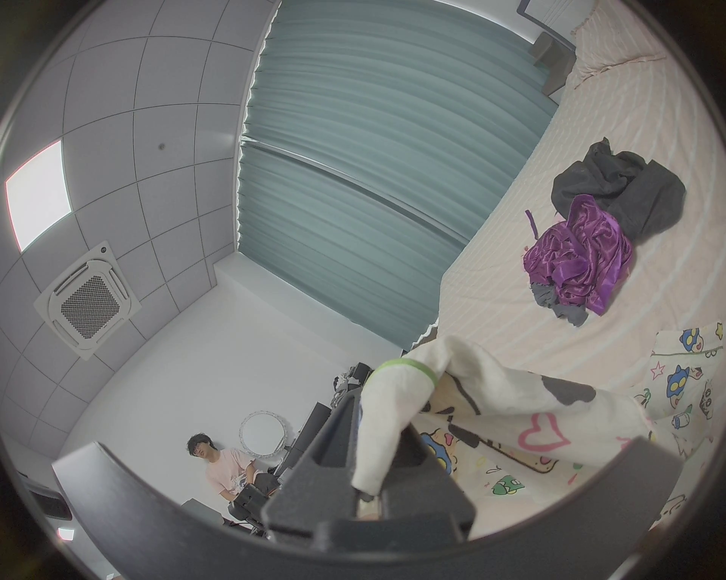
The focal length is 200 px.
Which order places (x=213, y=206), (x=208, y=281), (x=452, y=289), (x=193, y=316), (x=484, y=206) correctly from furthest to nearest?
1. (x=208, y=281)
2. (x=193, y=316)
3. (x=213, y=206)
4. (x=484, y=206)
5. (x=452, y=289)

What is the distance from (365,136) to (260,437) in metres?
2.932

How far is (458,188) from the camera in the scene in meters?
1.312

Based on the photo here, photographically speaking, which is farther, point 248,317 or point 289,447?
point 248,317

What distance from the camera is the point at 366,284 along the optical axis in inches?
85.61

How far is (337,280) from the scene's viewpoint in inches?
90.14

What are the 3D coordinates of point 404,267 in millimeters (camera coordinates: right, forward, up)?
(415, 1893, 226)

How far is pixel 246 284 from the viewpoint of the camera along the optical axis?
235.3 cm

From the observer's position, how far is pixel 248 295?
2351 mm

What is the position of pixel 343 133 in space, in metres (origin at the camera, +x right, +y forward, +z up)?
(-0.157, 1.345, 1.292)

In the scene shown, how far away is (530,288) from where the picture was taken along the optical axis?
479mm

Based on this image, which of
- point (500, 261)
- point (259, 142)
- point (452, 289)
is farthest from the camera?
point (259, 142)

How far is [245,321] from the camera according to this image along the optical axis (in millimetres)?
2390

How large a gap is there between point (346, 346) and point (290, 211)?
5.456ft

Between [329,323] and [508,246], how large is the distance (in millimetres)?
2084

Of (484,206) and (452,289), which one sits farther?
(484,206)

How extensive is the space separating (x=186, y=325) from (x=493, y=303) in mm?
3160

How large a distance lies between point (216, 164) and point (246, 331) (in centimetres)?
203.4

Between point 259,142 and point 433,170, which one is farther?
point 259,142

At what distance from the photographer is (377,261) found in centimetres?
196.0

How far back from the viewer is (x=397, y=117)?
1151mm

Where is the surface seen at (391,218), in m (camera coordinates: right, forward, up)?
(0.252, 1.658, 0.632)

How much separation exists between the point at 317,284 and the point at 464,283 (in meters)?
1.830
